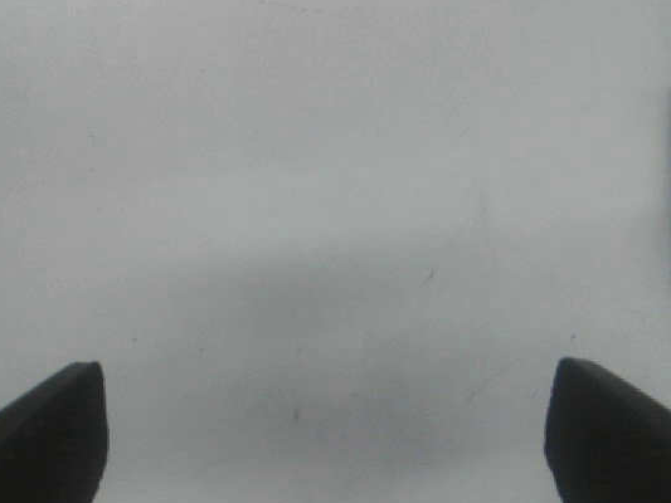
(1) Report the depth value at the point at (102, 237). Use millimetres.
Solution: 239
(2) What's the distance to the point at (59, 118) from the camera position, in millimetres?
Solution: 228
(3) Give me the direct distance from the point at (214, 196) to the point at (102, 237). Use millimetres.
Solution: 45
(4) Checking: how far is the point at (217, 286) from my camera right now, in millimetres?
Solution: 251
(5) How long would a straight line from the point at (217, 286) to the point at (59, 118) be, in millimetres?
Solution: 85
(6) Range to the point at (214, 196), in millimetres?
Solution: 245
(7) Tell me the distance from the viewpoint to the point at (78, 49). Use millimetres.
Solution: 225
